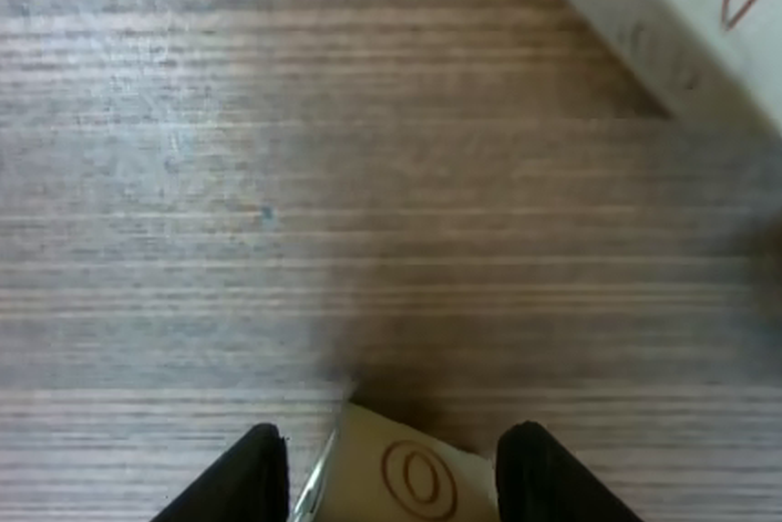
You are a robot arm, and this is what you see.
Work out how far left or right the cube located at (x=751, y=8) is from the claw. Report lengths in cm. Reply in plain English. Estimate: 4.0 centimeters to the right.
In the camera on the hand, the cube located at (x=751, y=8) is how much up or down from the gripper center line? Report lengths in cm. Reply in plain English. Looks like 6.7 centimeters up.
